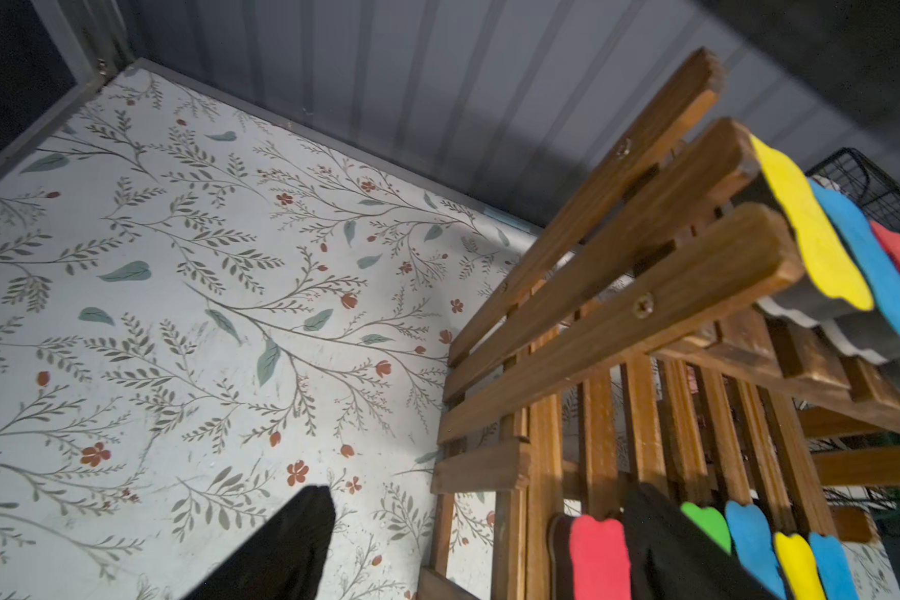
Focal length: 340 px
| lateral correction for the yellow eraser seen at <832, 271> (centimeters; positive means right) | +11.5 |
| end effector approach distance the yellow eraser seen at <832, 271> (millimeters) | 40 |
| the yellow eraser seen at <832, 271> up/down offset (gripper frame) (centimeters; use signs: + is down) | -4.8 |
